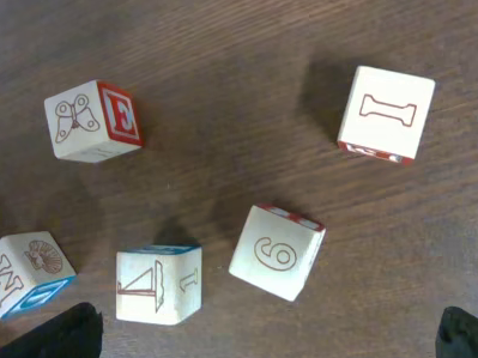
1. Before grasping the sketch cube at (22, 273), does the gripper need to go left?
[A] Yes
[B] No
A
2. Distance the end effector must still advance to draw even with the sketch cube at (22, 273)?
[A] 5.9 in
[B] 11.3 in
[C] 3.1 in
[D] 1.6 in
C
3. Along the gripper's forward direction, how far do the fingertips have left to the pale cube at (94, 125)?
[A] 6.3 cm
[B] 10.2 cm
B
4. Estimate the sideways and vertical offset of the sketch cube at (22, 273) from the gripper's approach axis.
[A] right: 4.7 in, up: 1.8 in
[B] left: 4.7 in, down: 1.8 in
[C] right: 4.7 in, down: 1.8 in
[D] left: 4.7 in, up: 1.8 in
B
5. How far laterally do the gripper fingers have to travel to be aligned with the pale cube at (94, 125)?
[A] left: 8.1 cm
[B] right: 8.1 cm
A
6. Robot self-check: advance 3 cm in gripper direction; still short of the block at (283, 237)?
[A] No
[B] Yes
B
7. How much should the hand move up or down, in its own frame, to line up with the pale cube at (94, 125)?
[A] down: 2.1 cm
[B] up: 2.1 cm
B
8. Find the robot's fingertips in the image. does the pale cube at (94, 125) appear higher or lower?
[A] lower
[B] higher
B
